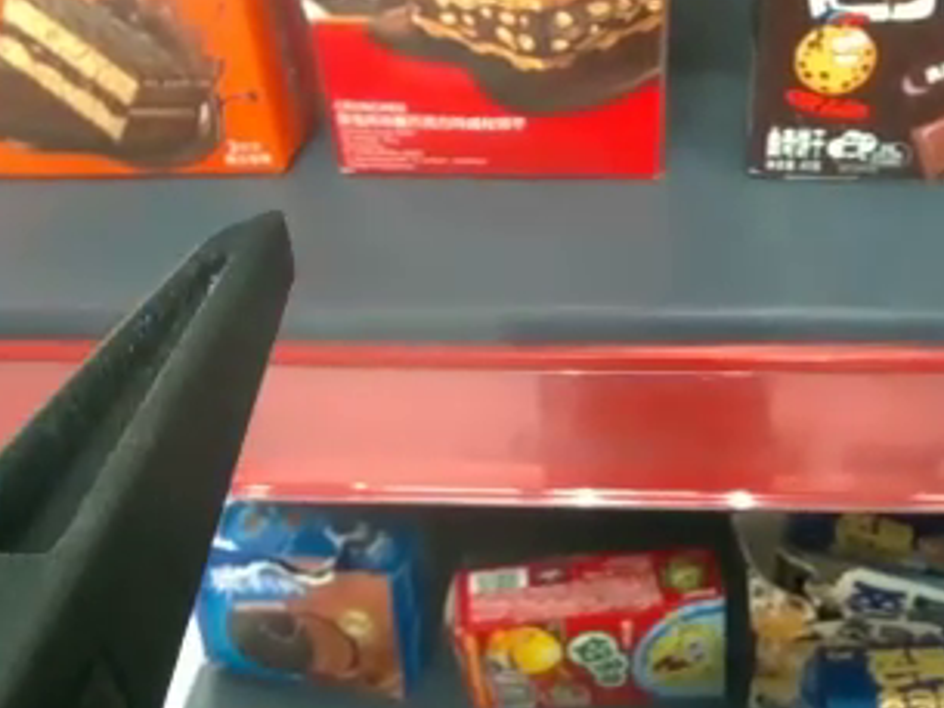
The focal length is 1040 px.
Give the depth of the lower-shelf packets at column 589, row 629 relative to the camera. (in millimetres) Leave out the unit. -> 564
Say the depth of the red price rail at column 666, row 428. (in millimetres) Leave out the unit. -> 253
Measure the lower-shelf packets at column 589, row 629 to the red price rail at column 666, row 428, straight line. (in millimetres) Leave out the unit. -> 343
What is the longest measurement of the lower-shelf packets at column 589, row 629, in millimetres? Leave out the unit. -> 147
